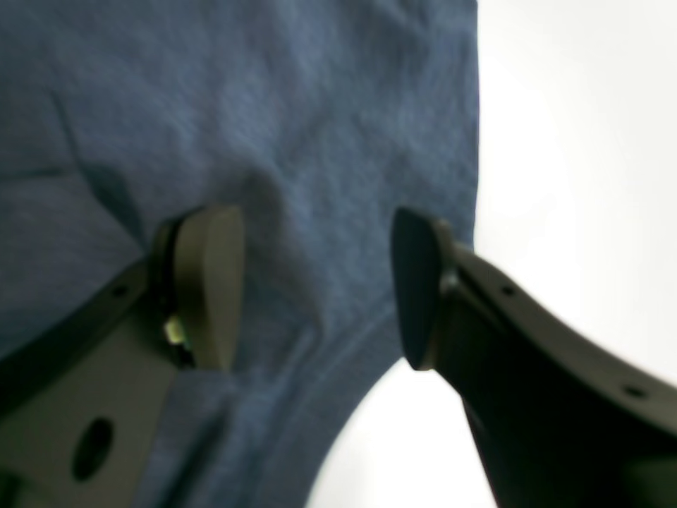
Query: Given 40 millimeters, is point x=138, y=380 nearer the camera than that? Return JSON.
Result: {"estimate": false}
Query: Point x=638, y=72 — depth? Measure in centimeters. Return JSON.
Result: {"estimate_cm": 25}
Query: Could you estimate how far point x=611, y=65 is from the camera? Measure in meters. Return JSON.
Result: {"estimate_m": 0.25}
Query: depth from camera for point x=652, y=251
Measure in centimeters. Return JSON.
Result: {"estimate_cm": 25}
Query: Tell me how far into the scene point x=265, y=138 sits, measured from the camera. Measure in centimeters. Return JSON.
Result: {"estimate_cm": 15}
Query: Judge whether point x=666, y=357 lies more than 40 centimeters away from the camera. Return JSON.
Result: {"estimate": false}
